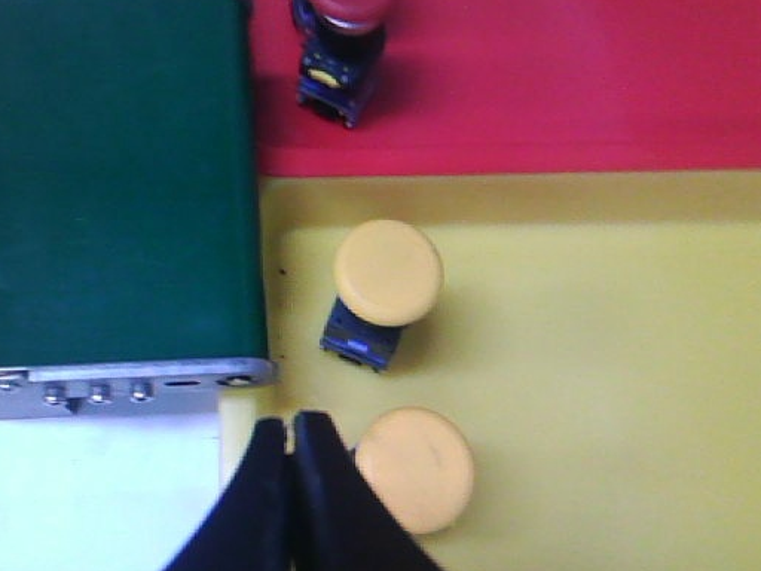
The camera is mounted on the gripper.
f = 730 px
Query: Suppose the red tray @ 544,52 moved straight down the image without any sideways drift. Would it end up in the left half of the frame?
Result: no
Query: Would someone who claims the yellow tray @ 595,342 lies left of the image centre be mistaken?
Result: yes
